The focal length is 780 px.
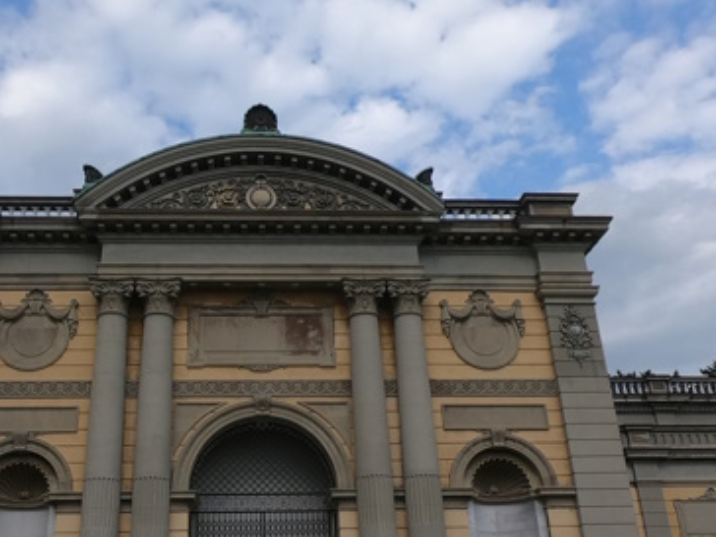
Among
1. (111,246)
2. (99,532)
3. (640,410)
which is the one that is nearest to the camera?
(99,532)

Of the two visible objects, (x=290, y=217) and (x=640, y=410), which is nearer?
(x=290, y=217)

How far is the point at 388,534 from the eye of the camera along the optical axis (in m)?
19.0

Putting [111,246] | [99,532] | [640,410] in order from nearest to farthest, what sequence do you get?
[99,532] → [111,246] → [640,410]

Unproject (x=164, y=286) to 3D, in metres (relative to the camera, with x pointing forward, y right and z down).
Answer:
(20.90, -5.38, 0.49)

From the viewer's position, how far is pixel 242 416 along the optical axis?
67.6 feet

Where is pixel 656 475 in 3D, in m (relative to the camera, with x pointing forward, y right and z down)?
(23.91, 8.82, 6.24)

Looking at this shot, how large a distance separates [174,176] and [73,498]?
9346mm

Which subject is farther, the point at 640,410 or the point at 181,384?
the point at 640,410

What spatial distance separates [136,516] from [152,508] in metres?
0.42

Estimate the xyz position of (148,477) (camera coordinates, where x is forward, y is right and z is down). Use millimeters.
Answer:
(18741, -5302, 5243)

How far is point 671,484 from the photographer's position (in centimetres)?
2394

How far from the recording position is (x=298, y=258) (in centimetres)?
2202

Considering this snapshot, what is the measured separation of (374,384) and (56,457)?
8.60 meters

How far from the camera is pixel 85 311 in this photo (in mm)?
21090

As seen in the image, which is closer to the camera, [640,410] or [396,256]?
[396,256]

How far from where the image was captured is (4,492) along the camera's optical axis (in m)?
19.4

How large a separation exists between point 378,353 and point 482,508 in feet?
16.5

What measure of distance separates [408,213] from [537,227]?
393cm

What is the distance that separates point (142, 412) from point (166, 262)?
431 cm

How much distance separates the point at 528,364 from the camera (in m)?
22.4

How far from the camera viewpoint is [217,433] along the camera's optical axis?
66.9 ft

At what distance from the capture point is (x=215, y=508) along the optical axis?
2081cm
